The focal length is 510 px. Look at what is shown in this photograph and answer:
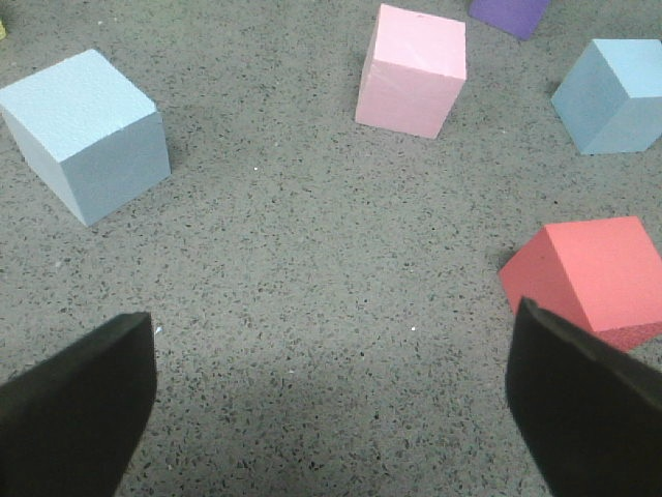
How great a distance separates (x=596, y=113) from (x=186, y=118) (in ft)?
0.978

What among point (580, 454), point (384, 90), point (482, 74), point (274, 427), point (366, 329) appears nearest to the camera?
point (580, 454)

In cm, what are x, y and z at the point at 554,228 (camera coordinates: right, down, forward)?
(12.1, 0.2, 27.7)

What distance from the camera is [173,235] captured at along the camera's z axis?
0.305 metres

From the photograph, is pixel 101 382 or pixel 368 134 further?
pixel 368 134

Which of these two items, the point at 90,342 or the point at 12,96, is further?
the point at 12,96

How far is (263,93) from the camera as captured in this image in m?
0.377

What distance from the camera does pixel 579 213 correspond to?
365mm

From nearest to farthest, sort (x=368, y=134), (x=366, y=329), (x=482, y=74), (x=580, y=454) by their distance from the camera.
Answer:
(x=580, y=454) → (x=366, y=329) → (x=368, y=134) → (x=482, y=74)

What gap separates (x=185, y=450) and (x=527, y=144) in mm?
316

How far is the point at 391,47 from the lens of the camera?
1.102ft

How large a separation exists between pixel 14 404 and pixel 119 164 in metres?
0.239

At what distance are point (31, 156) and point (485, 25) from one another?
386mm

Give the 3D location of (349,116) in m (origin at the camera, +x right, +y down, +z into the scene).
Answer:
(0.013, -0.081, 0.379)

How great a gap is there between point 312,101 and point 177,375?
217mm

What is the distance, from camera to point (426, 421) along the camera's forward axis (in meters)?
0.270

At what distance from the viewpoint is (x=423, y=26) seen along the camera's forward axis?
1.157 ft

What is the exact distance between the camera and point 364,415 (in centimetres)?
26.7

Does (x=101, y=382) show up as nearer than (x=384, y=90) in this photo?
Yes

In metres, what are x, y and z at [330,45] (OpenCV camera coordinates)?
(-0.001, -0.148, 0.419)

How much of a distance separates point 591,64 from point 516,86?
0.063 metres

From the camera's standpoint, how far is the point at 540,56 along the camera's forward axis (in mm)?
456

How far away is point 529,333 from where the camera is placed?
0.302 ft
